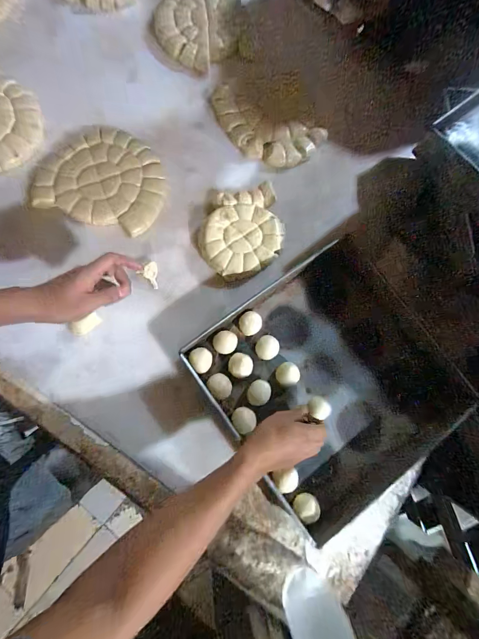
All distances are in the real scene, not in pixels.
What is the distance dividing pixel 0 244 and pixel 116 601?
2.214 feet

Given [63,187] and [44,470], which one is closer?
[44,470]

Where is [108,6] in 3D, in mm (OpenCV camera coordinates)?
(-321, -767, 713)

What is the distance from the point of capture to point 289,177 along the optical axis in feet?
2.191

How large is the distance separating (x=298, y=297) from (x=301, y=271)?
0.056 meters

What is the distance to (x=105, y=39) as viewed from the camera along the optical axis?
703 millimetres

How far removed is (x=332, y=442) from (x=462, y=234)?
0.439 meters

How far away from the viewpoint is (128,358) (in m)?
0.569

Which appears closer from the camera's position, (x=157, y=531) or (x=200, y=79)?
(x=157, y=531)

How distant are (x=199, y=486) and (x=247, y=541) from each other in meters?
0.204

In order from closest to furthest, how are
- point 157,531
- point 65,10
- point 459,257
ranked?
point 157,531, point 459,257, point 65,10

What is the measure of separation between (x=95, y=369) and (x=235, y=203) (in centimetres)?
43.6

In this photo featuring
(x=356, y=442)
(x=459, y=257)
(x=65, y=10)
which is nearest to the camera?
(x=459, y=257)

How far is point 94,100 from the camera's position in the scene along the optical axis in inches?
31.93

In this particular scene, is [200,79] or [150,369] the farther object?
[200,79]

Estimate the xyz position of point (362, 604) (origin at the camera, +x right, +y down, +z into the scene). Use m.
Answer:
(0.512, 1.192, 1.214)

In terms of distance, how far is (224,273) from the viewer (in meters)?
0.587

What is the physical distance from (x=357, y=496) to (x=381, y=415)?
0.491ft

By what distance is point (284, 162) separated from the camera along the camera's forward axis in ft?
2.184

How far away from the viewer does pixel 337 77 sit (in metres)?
0.729

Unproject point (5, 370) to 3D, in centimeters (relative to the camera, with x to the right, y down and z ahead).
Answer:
(-42.8, 9.3, 53.1)

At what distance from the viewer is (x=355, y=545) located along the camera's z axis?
0.528 m

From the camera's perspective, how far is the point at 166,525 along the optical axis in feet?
1.194
